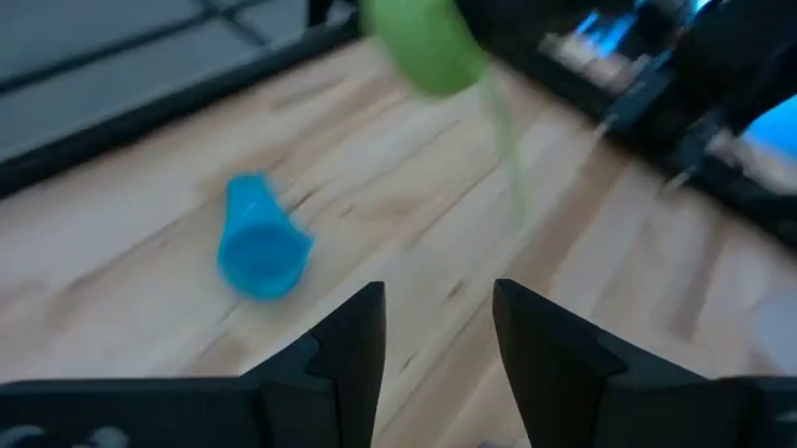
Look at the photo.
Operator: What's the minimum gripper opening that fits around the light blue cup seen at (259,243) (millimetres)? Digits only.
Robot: 69
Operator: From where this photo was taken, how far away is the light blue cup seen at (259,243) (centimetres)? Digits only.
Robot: 30.9
